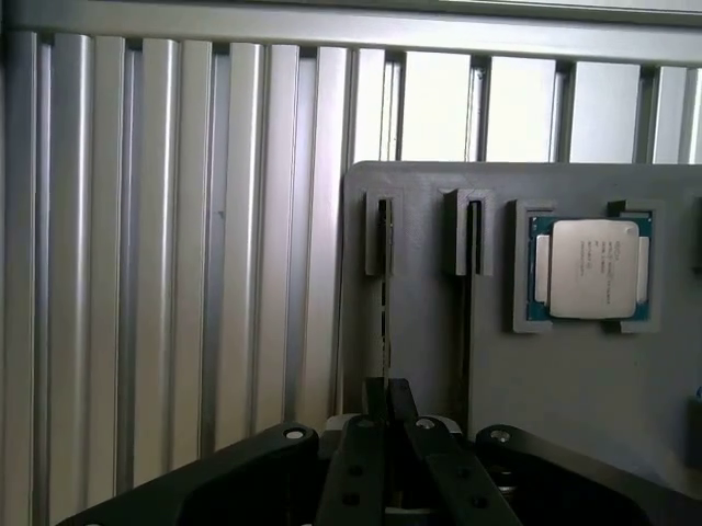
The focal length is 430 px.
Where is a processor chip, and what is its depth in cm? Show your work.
Location: (593, 285)
Endpoints: (593, 219), (593, 318)
Size in pixels = 318 - 219 = 99 px
True size ≈ 4.3 cm
Depth = focal length · true size / size in pixels = 430 · 4.3 / 99 = 18.7 cm
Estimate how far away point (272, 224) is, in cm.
20.1
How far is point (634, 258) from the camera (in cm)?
18.4
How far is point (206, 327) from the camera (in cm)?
20.4
